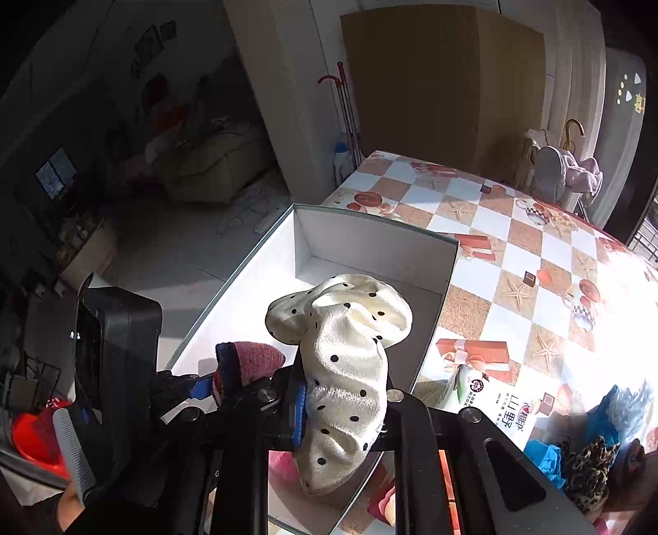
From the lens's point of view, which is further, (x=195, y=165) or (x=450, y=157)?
(x=195, y=165)

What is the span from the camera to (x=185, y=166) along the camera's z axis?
4.067 ft

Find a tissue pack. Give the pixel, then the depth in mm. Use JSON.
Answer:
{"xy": [498, 408], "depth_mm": 158}

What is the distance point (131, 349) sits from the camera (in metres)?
0.073

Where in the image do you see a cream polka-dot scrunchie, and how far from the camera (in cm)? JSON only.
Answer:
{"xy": [350, 354], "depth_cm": 8.5}

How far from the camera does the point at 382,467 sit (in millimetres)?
203

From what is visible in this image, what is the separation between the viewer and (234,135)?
113.0cm

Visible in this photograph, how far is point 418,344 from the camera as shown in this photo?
0.274 meters

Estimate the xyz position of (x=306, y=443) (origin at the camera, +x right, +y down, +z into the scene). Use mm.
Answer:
(-8, 53, 72)

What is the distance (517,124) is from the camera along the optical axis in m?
0.677

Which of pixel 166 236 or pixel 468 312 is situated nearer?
pixel 468 312

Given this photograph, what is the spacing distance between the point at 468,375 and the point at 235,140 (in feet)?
4.663

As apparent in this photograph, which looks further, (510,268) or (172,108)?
(172,108)

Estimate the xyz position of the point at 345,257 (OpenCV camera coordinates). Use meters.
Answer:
(0.019, -0.034, 0.345)

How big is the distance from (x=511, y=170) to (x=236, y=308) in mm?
1097

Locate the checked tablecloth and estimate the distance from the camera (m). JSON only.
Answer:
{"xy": [531, 255], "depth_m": 0.306}

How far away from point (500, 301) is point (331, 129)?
4.095 ft

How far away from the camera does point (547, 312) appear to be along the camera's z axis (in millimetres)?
251

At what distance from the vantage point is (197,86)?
56.66 inches

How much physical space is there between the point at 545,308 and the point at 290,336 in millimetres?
342
